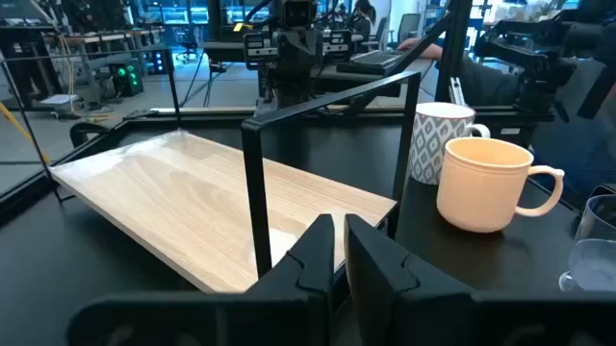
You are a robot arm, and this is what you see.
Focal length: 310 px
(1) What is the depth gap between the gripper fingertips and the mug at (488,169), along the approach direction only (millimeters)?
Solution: 197mm
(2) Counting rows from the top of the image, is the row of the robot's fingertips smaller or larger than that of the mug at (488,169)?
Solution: larger
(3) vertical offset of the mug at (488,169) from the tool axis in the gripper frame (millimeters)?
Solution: 44mm down
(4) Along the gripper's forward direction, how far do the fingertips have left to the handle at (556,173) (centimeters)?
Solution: 20.6cm
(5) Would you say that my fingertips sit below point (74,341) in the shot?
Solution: no
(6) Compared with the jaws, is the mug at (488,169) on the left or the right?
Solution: right
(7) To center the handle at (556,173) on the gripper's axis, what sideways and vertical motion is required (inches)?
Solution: 9.6in to the right, 2.0in down
